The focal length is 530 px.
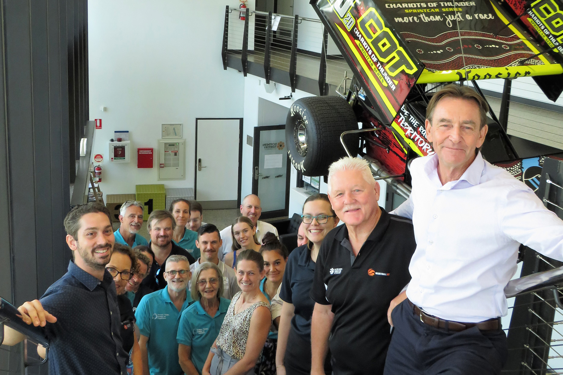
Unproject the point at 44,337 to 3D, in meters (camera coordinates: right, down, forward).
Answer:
(-1.06, 0.67, 2.34)

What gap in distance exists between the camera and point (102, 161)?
12.2 metres

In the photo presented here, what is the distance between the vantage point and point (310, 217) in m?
3.27

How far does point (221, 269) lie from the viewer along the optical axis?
16.0 ft

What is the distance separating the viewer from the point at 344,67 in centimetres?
1027

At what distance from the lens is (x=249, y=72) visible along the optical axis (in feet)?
39.1

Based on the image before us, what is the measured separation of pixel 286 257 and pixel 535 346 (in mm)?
2201

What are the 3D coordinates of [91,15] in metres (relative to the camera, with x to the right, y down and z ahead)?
(-4.14, -3.75, 11.45)

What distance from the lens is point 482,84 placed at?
8.15m

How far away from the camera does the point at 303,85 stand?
30.7 ft

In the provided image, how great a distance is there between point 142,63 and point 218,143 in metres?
2.59

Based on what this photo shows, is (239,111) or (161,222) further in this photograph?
(239,111)

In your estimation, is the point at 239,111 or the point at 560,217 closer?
the point at 560,217

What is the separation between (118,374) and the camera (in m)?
2.80

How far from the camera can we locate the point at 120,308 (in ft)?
10.6

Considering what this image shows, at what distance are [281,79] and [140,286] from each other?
658 cm

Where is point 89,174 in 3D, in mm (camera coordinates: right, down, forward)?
(-3389, -237, 9305)

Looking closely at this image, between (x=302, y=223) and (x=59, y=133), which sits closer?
(x=302, y=223)

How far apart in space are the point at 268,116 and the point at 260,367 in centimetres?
915

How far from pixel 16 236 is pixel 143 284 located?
172cm

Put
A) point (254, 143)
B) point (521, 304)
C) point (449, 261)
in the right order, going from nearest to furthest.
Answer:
1. point (449, 261)
2. point (521, 304)
3. point (254, 143)

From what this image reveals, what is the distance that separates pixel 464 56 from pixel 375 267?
77.2 inches

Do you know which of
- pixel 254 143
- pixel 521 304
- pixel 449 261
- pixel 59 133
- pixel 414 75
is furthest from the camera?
pixel 254 143
